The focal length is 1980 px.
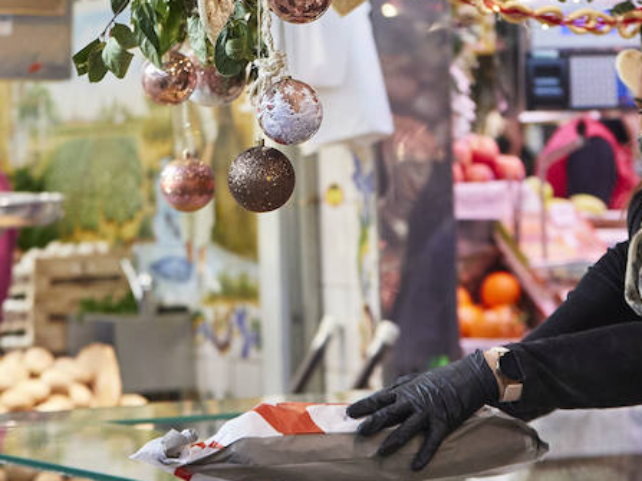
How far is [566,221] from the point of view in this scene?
7344 mm

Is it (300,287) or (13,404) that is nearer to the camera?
(13,404)

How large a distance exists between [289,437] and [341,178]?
480cm

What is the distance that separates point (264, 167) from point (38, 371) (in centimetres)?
352

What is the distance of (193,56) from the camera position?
121 inches

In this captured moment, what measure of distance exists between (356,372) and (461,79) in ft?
3.77

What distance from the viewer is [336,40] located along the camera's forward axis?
6062 millimetres

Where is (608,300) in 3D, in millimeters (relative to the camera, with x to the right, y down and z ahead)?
(524, 109, 3646)

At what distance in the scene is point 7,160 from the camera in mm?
10377

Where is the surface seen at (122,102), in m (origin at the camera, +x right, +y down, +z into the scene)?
(-0.92, -0.64, 9.14)

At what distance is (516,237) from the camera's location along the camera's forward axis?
23.7 ft

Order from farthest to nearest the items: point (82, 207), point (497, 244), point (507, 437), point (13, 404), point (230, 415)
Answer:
point (82, 207)
point (497, 244)
point (13, 404)
point (230, 415)
point (507, 437)

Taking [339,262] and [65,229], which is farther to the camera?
[65,229]

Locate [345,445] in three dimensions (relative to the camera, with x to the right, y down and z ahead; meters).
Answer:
(0.03, 0.29, 2.80)

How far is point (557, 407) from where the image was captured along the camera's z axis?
3010 mm

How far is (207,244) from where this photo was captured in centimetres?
859

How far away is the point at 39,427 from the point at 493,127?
12.9 feet

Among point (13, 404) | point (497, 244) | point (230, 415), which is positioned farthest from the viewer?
point (497, 244)

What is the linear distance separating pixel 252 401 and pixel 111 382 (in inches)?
91.8

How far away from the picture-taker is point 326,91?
607cm

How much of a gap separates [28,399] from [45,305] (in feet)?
7.64

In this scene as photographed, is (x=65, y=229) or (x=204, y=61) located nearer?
(x=204, y=61)

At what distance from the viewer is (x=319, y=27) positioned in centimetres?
595
